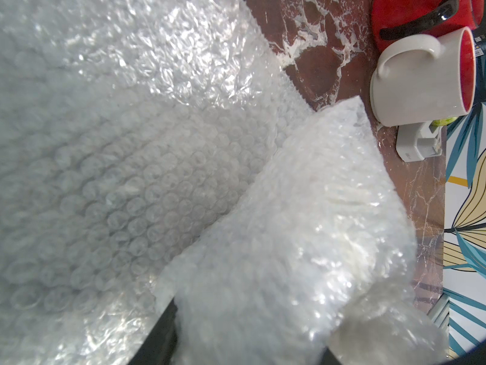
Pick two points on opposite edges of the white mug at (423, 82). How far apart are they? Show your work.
Physical size ≈ 9.4 cm
Endpoints: (416, 34), (429, 121)
Apparent size = √((429 − 416)² + (121 − 34)²) = 88 px
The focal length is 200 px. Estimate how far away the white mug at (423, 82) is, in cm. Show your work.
Distance from the camera = focal length × physical size / apparent size = 200 × 9.4 / 88 = 21.4 cm
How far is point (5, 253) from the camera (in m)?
0.088
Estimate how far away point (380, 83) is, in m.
0.253
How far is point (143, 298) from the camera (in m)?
0.121
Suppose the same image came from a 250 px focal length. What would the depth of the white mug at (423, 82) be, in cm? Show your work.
Distance from the camera = focal length × physical size / apparent size = 250 × 9.4 / 88 = 26.7 cm
